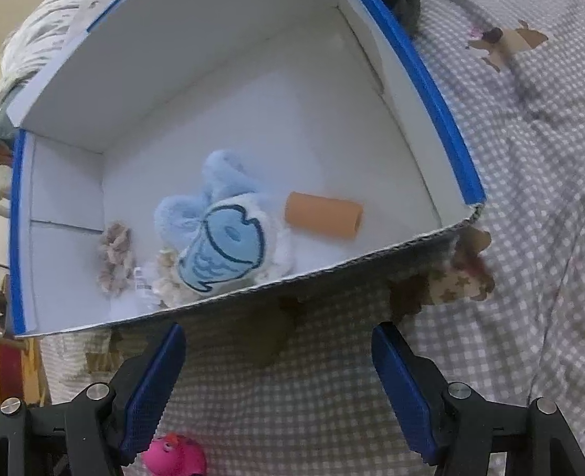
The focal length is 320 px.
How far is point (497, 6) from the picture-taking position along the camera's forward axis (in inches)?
7.42

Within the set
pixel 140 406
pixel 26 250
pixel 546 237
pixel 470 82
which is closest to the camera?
pixel 140 406

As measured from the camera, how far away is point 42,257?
24.7 centimetres

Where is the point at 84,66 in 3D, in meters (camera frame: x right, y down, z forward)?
(-0.185, -0.156, 0.216)

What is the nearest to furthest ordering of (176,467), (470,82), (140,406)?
(140,406) → (176,467) → (470,82)

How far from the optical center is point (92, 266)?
30.3 centimetres

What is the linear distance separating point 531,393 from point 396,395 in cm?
8.9

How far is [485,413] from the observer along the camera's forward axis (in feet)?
0.20

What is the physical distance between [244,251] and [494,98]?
206 millimetres

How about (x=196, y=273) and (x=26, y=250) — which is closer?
(x=196, y=273)

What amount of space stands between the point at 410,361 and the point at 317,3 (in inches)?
10.90

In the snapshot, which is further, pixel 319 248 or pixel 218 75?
pixel 218 75

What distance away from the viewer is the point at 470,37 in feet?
0.66

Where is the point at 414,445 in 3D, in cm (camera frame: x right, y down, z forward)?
(3.2, 5.3, 6.7)

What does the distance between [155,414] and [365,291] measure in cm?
14.4

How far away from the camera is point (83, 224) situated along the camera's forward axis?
0.30 metres

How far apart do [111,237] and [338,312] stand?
25.0cm

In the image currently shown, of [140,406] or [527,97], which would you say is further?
[527,97]

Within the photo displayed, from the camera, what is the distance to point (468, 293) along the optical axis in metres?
0.15

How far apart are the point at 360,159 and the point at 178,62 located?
193 millimetres

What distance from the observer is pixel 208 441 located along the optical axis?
0.19 metres

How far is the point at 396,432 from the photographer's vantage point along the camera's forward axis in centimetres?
13.4

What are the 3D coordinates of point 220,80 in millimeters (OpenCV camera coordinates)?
(-67, -150, 276)
